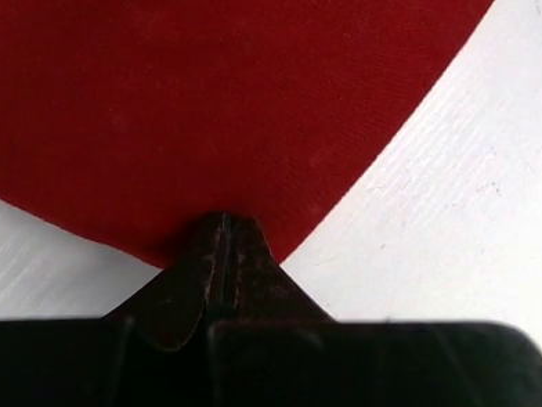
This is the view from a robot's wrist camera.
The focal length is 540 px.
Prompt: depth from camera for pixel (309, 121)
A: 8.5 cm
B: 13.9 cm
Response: B

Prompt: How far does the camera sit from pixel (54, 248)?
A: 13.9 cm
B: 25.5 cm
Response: A

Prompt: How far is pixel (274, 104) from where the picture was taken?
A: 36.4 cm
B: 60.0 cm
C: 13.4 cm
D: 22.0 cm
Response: C

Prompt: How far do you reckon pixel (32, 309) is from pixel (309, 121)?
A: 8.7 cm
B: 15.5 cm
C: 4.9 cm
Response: A

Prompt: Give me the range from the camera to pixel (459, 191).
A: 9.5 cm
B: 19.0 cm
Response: B

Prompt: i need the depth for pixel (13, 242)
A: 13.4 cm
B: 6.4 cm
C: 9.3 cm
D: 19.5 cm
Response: A

